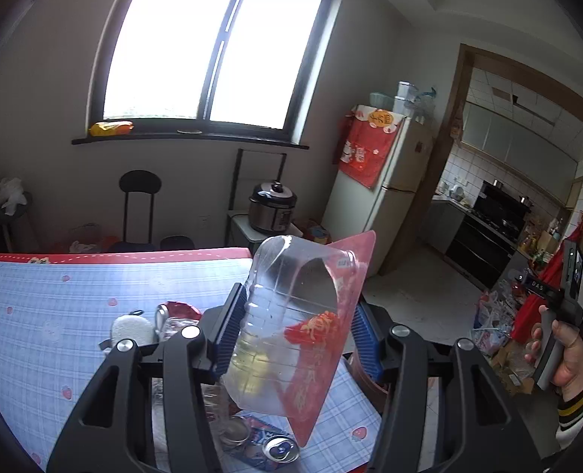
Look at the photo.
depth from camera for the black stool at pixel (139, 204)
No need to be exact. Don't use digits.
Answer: one hundred fifteen centimetres
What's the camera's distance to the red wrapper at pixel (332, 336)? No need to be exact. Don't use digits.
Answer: ten centimetres
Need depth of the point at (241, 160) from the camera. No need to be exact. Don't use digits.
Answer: one hundred forty-one centimetres
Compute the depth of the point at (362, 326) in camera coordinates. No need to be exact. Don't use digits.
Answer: eight centimetres
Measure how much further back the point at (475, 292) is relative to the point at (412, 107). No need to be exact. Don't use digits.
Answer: one hundred centimetres
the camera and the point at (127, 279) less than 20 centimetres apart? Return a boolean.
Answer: false
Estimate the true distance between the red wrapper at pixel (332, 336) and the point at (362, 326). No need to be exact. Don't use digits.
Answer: two centimetres
